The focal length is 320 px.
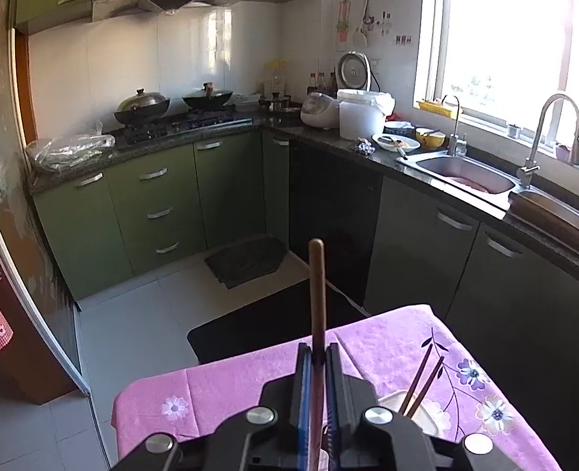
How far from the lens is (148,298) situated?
1668 mm

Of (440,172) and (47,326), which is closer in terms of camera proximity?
(47,326)

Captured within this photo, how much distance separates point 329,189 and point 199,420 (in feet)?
3.78

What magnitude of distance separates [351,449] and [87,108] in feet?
6.89

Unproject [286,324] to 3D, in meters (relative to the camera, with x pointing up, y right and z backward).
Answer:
(-0.422, -0.015, -1.496)

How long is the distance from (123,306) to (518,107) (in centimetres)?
226.5

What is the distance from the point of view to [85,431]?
0.95 meters

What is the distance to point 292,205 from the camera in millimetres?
1716

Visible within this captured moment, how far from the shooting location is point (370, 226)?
1.25m

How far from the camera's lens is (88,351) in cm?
131.6

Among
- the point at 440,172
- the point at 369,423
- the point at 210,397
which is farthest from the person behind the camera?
the point at 440,172

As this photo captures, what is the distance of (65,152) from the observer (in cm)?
124.2

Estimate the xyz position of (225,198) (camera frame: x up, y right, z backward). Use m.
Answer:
(0.214, -0.367, -1.825)

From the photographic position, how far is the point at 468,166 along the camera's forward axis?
1178 millimetres

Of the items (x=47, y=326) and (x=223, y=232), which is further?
(x=223, y=232)

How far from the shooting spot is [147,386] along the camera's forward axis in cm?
43.6

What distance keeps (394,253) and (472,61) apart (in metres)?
1.08

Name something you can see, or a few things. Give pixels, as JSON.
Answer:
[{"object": "sink", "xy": [460, 176]}, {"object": "brown wooden utensil handle", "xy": [317, 293]}]
